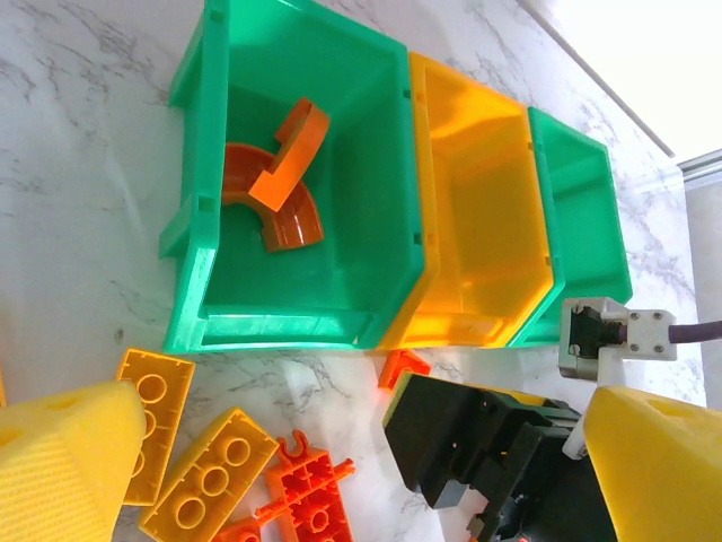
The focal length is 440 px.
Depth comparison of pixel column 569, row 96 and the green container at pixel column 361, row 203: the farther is pixel column 569, row 96.
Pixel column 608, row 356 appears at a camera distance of 198 millimetres.
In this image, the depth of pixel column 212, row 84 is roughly 189 millimetres.
